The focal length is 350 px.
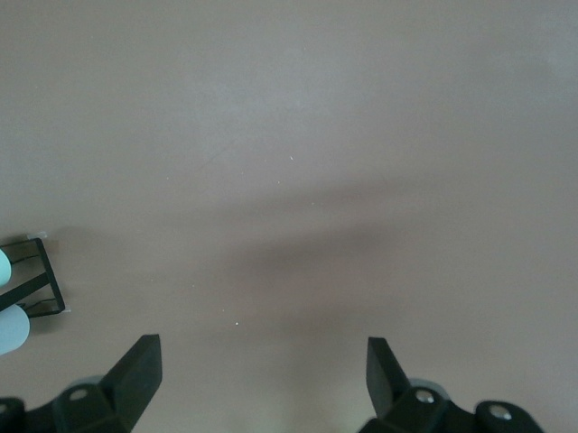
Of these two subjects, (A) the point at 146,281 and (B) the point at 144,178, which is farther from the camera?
(A) the point at 146,281

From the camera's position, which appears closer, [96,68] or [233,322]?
[96,68]

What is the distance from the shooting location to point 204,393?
63.9cm

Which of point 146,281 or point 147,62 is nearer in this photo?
point 147,62

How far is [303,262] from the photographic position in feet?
1.925

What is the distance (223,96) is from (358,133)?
21.3 centimetres

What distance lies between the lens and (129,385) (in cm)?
12.0

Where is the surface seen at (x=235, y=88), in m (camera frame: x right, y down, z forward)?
(-0.084, -0.194, 0.524)

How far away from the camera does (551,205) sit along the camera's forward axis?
0.574 metres

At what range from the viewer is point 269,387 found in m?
0.639

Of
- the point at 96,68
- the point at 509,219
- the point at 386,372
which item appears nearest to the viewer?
the point at 386,372

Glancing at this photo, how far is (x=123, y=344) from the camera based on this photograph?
0.612 metres

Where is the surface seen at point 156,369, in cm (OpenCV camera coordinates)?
(-5.7, 6.4, 14.6)

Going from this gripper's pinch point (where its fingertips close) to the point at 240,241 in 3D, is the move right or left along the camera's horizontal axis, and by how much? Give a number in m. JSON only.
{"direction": "left", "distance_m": 0.072}

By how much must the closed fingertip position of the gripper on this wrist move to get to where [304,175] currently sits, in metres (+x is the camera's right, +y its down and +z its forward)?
(0.032, -0.127, 0.391)

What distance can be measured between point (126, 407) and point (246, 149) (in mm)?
459

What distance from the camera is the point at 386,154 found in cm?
55.1

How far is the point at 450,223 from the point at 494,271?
12.2 centimetres

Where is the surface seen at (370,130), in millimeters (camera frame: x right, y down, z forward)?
(123, -136, 542)

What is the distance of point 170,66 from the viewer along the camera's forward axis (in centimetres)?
51.5

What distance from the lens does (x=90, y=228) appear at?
56.6cm

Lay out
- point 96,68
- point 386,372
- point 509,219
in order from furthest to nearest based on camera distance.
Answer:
point 509,219 → point 96,68 → point 386,372

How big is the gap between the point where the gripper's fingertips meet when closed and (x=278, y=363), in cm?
50.7

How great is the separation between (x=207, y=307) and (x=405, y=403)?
0.538 metres

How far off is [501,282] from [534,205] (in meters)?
0.142

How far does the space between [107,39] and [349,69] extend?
0.357 meters

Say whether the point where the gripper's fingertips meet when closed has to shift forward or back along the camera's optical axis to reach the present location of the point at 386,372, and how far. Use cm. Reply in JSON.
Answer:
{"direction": "back", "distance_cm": 4.5}
